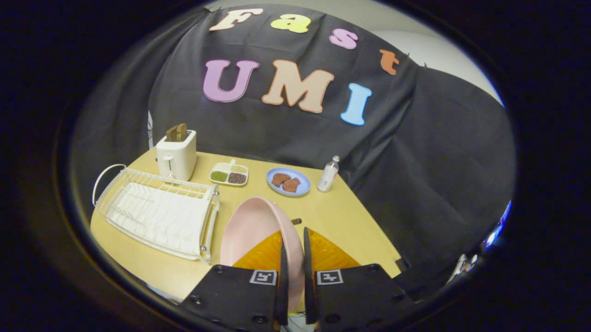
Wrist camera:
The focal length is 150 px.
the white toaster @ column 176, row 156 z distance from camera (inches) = 15.4
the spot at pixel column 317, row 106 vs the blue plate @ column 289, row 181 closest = blue plate @ column 289, row 181
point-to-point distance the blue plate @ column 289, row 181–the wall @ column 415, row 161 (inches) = 32.6
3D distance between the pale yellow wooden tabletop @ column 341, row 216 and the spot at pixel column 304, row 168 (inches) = 16.2
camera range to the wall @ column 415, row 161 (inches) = 30.6
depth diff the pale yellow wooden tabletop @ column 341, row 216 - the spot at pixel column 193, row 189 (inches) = 4.2
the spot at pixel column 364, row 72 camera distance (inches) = 27.8
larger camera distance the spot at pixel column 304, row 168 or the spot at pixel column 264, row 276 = spot at pixel column 304, row 168
